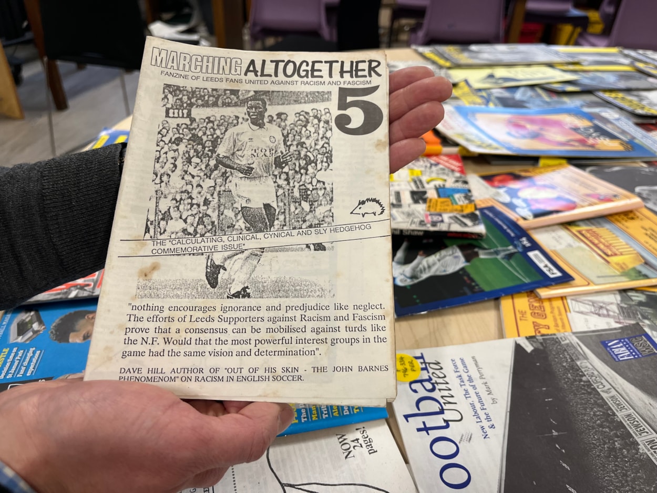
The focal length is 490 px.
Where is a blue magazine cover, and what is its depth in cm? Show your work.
Position in the image: (470, 266)
Edge pixels: (393, 278), (548, 254)
Apparent size = √((548 − 393)² + (278 − 254)²) = 157 px
Actual size ≈ 17.0 cm
Distance = focal length × actual size / apparent size = 490 × 17.0 / 157 = 53.1 cm
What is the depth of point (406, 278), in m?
0.516
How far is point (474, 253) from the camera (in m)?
0.545
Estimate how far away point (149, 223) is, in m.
0.418
